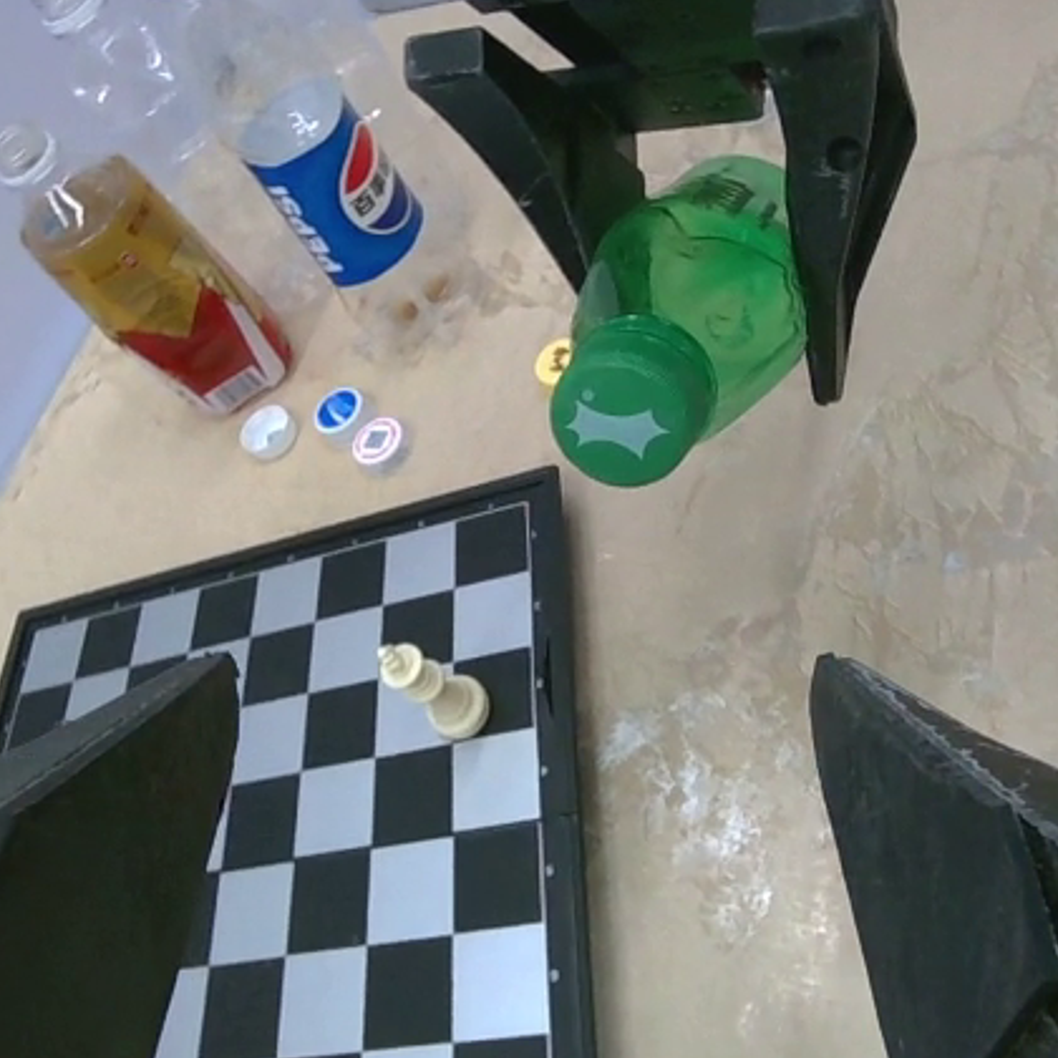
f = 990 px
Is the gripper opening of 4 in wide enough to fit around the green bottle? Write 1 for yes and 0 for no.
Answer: 1
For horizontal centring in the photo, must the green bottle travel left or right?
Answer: Left.
